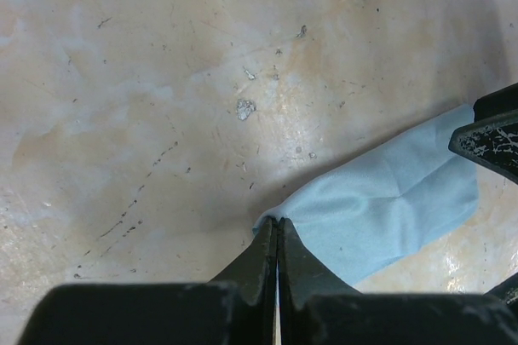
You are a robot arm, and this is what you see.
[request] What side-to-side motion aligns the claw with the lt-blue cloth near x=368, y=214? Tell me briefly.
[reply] 4.6 cm right, more or less.
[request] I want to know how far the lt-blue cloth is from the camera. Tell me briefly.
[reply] The depth is 17.0 cm.
